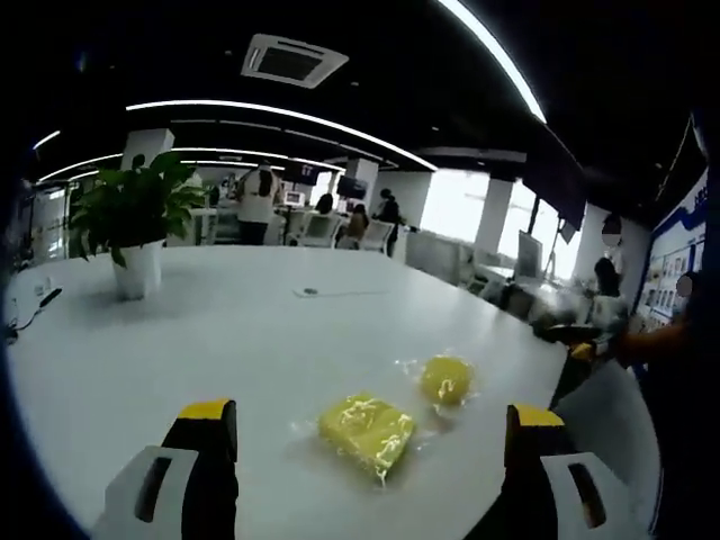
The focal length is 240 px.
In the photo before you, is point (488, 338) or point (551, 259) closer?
point (488, 338)

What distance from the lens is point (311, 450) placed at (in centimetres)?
20.5

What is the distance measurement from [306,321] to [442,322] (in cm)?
35.6

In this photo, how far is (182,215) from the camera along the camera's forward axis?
1.357ft

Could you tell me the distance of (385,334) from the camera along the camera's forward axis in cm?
49.0

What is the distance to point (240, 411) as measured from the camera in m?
0.222

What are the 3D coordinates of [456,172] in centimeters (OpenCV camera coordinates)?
(182.4, -255.0, 446.0)

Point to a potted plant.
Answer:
(135,225)

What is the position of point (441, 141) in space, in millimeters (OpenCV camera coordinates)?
(1268, -2715, 3570)

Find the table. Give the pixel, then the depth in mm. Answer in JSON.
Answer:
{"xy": [225, 338], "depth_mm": 337}

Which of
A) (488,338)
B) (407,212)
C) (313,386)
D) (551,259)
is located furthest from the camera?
(407,212)

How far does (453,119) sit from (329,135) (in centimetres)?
277.6

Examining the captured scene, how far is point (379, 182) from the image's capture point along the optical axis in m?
5.852

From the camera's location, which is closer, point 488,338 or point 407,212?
point 488,338

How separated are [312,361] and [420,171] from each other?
18.440 ft

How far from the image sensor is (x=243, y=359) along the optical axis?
308 millimetres

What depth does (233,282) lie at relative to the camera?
21.23 inches

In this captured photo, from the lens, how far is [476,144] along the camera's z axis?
3249 mm

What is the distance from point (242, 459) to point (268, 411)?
0.252ft
